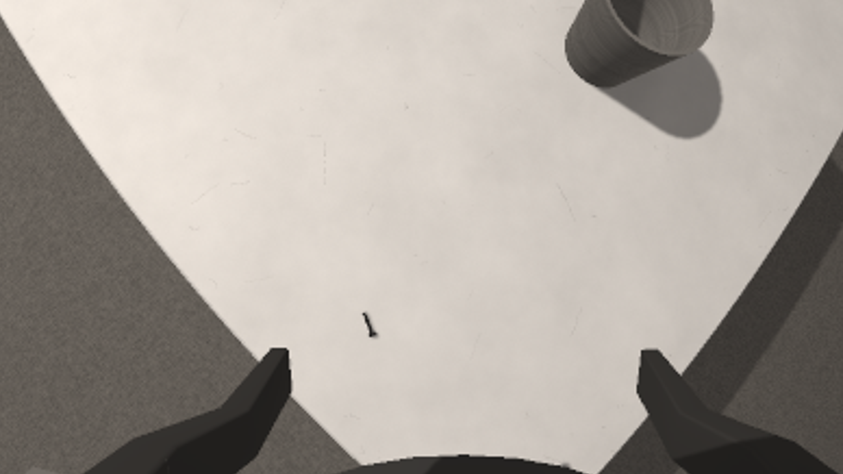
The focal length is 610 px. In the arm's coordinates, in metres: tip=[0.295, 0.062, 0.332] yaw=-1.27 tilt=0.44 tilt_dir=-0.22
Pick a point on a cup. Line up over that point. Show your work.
Cup: at (646, 7)
Spot straight below the gripper: (369, 329)
Gap right in the picture ≈ 0.201 m
Gap up in the picture ≈ 0.238 m
Picture right, in the arm's axes = (cos(yaw), sin(yaw)) = (cos(-1.27), sin(-1.27)) = (0.296, -0.955)
Picture up, in the arm's axes = (-sin(yaw), cos(yaw)) = (0.955, 0.296)
Move = gap right * picture right + gap up * picture up = 0.201 * (0.296, -0.955) + 0.238 * (0.955, 0.296) = (0.287, -0.122) m
Goal = tip + move = (0.295, 0.062) + (0.287, -0.122) = (0.582, -0.060) m
Distance to move = sqrt(0.287^2 + (-0.122)^2) = 0.312 m
Already lined up (within 0.02 m)? 0.312 >= 0.02, so no
